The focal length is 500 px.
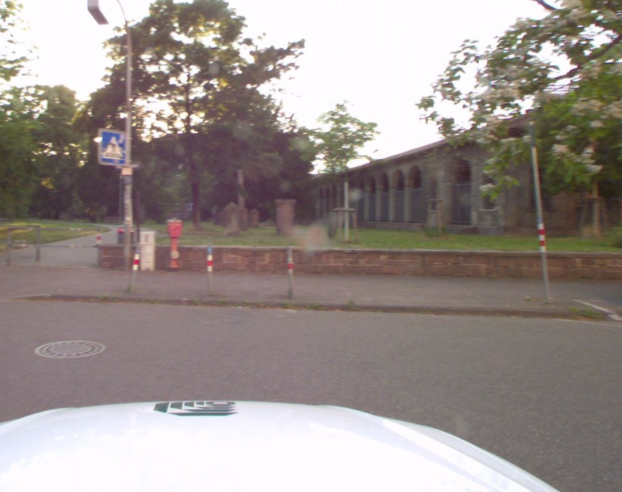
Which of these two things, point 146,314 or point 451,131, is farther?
point 451,131

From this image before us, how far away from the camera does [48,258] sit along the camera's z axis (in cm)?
1339

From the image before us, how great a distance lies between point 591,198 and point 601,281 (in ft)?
41.6

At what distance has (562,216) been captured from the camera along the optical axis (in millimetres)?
29199

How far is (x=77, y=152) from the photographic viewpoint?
6980 cm

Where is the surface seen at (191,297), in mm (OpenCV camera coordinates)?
(-2235, 958, 9014)

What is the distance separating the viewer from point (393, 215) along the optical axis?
43325 mm

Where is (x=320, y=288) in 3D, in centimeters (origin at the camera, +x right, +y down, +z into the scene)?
(8, 84, 1066)

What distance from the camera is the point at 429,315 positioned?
9.01 m

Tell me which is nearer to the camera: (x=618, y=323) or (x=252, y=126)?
(x=618, y=323)

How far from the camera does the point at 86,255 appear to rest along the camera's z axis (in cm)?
1480

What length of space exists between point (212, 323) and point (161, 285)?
129 inches

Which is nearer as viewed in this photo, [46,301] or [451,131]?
[46,301]

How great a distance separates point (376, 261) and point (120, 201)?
44233mm

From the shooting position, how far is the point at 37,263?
40.1 feet

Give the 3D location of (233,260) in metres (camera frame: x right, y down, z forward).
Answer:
(-1.98, 0.36, 12.23)

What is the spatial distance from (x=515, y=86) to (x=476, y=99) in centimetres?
91

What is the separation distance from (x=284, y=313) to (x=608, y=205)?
2395cm

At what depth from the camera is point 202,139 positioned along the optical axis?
25.8m

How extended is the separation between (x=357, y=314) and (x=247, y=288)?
98.5 inches

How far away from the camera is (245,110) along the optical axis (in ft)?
91.1

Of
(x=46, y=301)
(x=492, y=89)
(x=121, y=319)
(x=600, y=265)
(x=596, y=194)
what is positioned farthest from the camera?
(x=596, y=194)

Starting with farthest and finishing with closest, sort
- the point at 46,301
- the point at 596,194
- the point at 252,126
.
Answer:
the point at 252,126, the point at 596,194, the point at 46,301
